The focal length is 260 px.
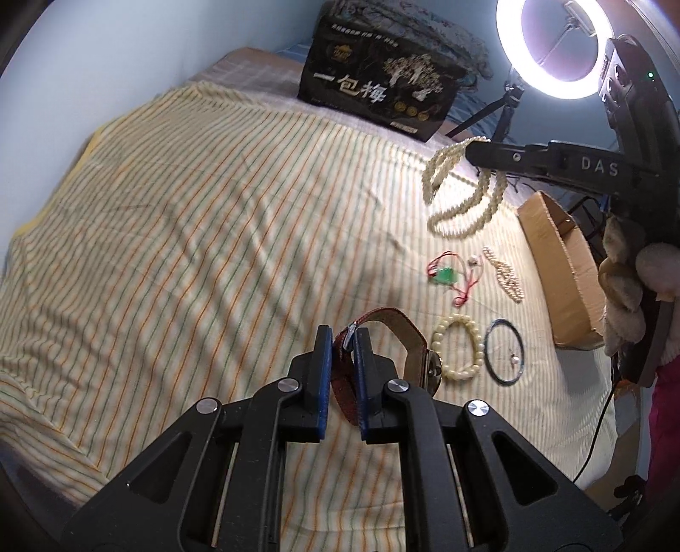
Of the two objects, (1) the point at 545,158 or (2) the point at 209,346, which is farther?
(2) the point at 209,346

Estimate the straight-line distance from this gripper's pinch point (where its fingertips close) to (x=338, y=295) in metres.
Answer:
0.066

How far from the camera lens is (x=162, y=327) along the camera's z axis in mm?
138

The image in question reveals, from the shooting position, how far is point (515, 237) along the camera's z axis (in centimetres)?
33.8

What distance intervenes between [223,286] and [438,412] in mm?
151

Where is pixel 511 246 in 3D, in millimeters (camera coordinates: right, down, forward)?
(248, -33, 322)

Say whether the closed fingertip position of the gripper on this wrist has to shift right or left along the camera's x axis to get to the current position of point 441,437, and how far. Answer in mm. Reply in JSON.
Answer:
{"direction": "right", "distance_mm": 27}

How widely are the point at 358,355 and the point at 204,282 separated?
0.122 metres

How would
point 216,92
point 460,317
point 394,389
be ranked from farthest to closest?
point 216,92 > point 460,317 > point 394,389

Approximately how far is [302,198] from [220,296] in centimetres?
11.5

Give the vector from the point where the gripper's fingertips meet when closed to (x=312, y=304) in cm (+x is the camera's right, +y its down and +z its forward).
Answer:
(-2.0, -1.0, 5.4)

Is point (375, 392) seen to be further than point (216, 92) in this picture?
No

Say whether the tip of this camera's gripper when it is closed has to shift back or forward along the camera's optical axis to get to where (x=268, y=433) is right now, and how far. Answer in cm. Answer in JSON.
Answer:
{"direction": "back", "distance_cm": 7.3}

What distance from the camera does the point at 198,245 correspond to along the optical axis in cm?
17.4

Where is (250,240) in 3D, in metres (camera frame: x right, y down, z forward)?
(-0.069, -0.021, 0.191)

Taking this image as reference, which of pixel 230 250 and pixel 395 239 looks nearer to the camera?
pixel 230 250

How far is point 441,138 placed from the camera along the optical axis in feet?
1.441

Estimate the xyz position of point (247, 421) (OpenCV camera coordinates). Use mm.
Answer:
(-26, 43, 62)

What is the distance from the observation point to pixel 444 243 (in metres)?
0.267

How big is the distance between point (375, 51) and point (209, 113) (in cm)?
24.4

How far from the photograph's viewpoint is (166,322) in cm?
14.1

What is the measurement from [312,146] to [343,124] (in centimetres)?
9.5

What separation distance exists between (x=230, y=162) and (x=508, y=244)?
365 millimetres

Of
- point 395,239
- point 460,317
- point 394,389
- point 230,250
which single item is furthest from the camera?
point 395,239

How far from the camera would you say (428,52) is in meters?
0.269

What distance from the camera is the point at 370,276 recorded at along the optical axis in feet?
0.698

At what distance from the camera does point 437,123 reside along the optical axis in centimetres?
36.0
